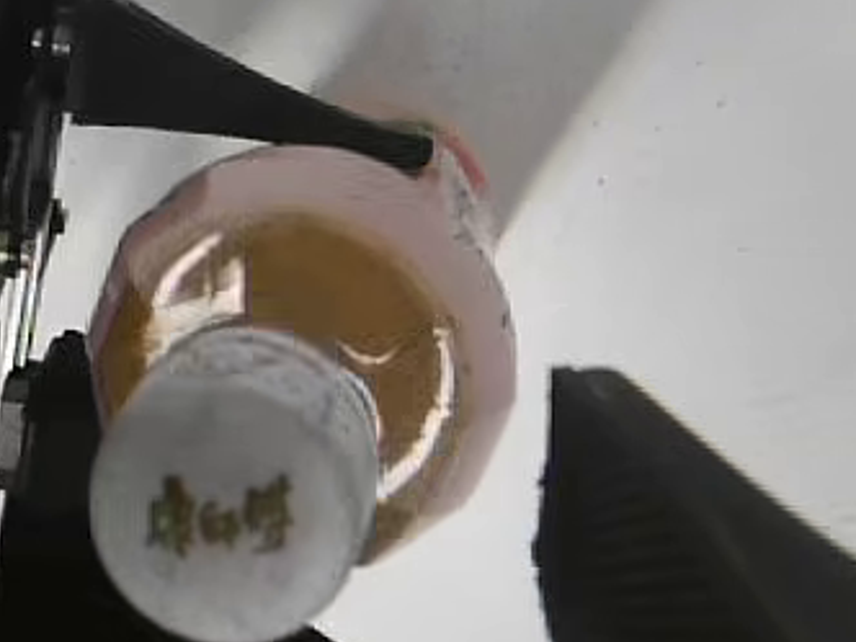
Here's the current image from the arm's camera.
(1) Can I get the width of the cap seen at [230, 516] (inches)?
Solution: 1.1 inches
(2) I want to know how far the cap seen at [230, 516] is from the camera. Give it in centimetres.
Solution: 12.7 centimetres
